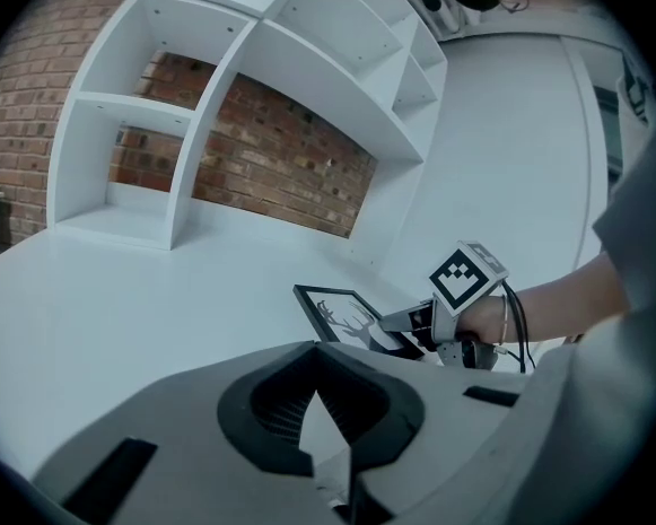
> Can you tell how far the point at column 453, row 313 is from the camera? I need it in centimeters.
About 16.9 centimeters.
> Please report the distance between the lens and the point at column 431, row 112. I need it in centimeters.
About 52.9 centimeters.
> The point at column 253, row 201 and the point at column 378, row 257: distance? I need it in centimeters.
About 56.2 centimeters.
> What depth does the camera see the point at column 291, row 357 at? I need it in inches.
About 3.2 inches.
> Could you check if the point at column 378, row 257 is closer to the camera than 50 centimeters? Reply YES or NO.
NO.
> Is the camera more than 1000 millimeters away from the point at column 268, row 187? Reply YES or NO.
NO.
